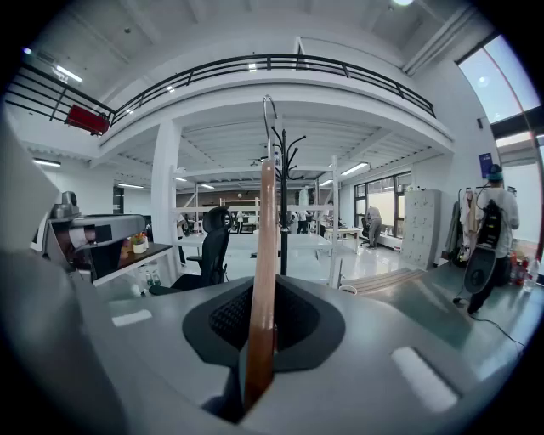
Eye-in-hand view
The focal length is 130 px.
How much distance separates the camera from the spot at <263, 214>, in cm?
It's 10.6 centimetres away.
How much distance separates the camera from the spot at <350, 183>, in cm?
It's 477.0 centimetres away.
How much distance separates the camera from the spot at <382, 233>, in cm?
It's 413.7 centimetres away.
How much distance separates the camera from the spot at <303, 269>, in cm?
It's 157.8 centimetres away.
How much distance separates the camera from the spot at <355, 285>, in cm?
It's 176.4 centimetres away.
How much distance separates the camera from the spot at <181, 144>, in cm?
It's 207.9 centimetres away.
